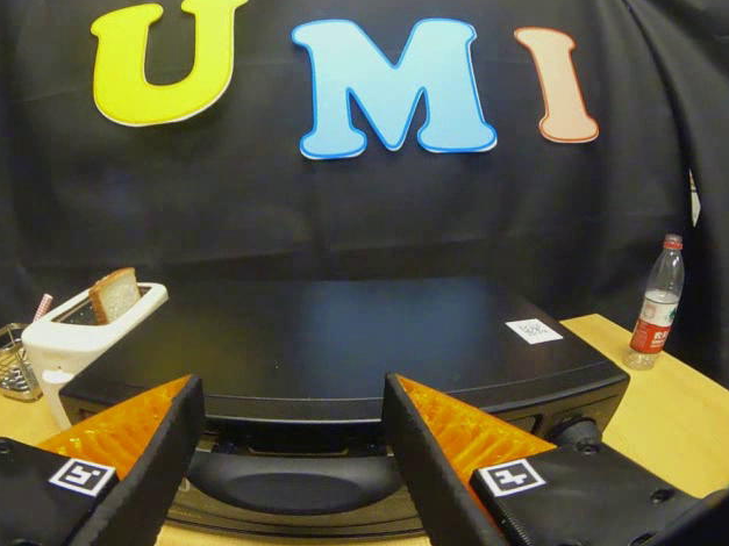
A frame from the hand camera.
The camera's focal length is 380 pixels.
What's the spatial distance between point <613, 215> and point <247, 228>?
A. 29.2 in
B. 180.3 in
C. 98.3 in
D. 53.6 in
A
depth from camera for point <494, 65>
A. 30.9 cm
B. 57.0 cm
B
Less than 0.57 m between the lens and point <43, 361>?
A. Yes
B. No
A
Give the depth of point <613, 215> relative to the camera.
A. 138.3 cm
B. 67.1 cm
B
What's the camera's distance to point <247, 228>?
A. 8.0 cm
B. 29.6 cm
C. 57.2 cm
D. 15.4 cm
C
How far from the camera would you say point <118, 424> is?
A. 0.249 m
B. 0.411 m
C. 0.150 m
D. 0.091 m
D
